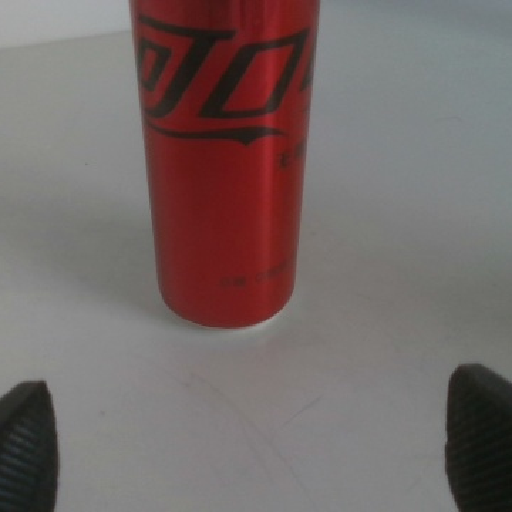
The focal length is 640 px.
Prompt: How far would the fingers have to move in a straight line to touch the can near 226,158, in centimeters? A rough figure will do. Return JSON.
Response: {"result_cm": 9}

